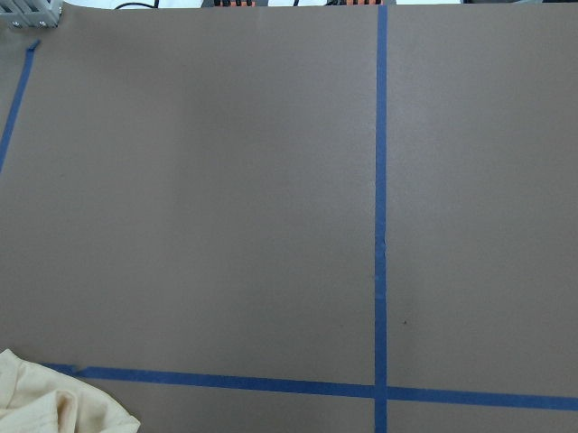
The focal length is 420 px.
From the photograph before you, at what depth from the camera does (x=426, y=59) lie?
440 mm

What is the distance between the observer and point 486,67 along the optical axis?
43.1cm

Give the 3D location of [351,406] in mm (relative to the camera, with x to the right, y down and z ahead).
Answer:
(51, 158, 343)

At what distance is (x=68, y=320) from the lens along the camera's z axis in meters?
0.383

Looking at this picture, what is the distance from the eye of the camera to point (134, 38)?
1.570 feet

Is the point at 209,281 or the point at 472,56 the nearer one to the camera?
the point at 209,281

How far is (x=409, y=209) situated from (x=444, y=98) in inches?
4.98

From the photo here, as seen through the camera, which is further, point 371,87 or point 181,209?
point 371,87

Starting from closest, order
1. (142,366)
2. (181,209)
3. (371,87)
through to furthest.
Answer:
(142,366), (181,209), (371,87)

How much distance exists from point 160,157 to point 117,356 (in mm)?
195

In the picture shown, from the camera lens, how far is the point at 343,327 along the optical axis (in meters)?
0.363

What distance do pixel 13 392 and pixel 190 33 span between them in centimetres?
40.1

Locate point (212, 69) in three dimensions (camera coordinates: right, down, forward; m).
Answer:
(-0.085, -0.160, 0.457)

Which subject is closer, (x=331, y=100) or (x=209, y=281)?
(x=209, y=281)

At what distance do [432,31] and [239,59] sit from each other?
0.211m

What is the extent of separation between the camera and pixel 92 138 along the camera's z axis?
1.450 ft

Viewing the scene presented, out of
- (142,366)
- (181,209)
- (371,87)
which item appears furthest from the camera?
(371,87)

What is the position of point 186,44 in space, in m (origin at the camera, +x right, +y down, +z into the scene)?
(-0.117, -0.192, 0.470)

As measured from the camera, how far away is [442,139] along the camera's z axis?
41.1 centimetres

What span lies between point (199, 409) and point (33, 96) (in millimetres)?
381

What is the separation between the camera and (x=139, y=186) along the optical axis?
41.9 cm

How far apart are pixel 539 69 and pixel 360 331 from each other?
1.062ft

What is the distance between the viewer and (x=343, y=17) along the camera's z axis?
1.525ft
